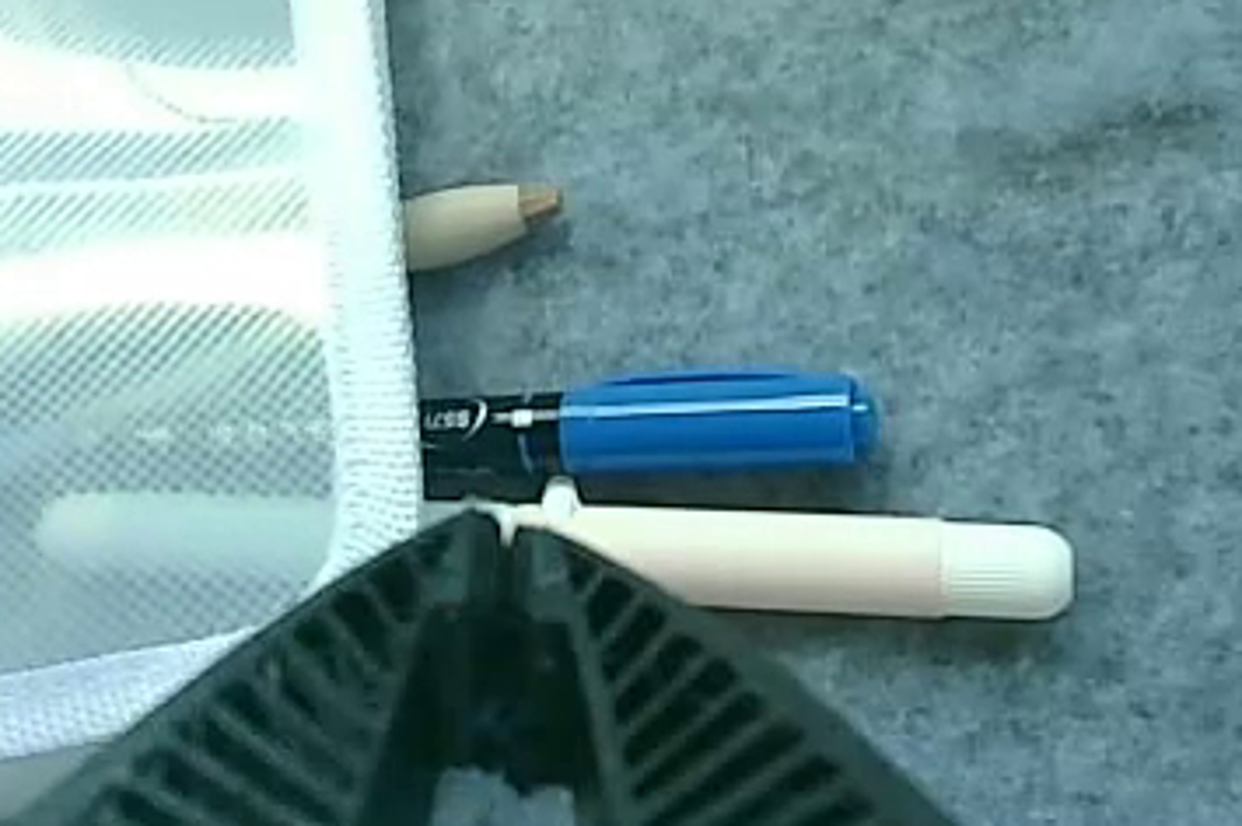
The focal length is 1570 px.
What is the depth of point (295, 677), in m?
0.107
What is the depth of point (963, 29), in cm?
22.7
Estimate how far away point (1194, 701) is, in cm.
18.4
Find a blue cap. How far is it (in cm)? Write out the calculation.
Pixel: (701, 418)
Edge pixels: (561, 421), (876, 421)
Span in pixels = 876 - 561 = 315 px
Real span ~ 4.0 cm
Depth = focal length * real span / span in pixels = 1570 * 4.0 / 315 = 19.9 cm
